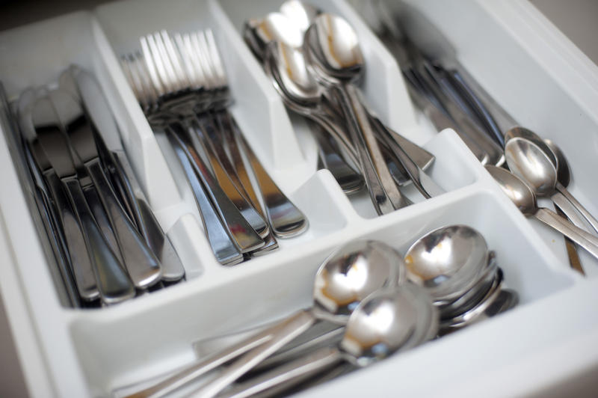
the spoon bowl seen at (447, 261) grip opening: 0.053 m.
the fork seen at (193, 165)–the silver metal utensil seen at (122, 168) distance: 0.049 m.
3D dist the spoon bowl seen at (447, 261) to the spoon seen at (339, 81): 0.192 m.
